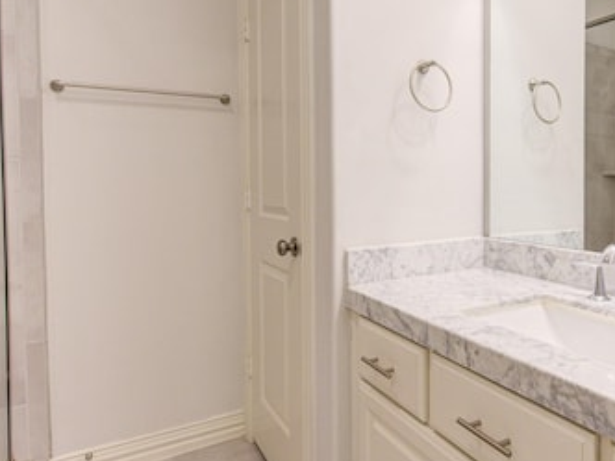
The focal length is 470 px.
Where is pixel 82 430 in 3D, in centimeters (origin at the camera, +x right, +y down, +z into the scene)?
(-82, 75, 206)

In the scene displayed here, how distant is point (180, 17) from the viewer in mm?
2016

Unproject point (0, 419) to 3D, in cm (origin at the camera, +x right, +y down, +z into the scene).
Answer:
(-100, 62, 186)

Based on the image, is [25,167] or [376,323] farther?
[25,167]

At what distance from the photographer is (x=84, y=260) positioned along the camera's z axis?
200cm

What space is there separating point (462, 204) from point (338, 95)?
55 centimetres

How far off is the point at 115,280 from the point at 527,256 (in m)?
1.56

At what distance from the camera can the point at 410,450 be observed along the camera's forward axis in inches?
42.4

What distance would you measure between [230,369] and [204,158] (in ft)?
3.08

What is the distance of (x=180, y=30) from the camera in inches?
79.6

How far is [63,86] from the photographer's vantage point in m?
1.88

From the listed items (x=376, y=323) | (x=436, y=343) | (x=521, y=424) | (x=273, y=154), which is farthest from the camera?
(x=273, y=154)

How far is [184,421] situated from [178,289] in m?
0.56

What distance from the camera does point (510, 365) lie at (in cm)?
76

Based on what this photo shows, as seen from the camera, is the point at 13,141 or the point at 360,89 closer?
the point at 360,89

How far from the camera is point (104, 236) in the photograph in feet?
6.63

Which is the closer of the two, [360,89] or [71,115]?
[360,89]

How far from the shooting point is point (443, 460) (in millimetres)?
960

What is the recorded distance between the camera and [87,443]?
2066 mm

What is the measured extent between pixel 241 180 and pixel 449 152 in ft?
3.37

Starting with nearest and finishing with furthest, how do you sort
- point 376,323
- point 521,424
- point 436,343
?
point 521,424
point 436,343
point 376,323

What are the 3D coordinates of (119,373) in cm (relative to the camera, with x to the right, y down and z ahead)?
(-71, 55, 209)

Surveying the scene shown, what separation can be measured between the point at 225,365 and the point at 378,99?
4.72 feet
